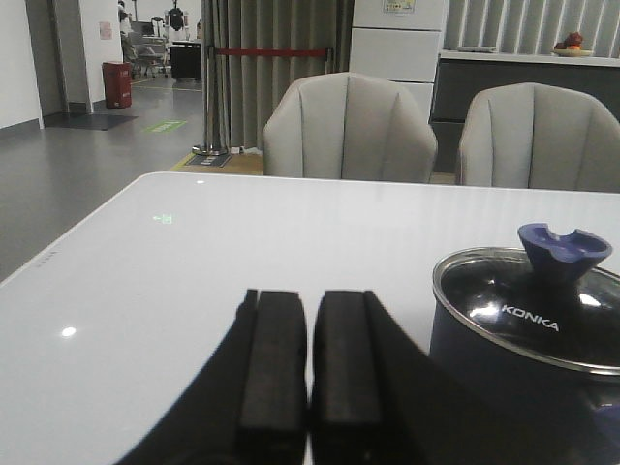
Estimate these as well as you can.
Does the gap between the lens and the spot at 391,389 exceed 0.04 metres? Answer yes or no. Yes.
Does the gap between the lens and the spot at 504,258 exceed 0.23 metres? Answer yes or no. Yes.
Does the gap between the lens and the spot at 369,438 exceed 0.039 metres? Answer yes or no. Yes.
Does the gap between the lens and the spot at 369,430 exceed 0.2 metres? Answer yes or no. No.
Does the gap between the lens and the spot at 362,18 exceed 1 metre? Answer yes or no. Yes.
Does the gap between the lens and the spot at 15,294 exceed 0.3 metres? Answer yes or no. Yes.
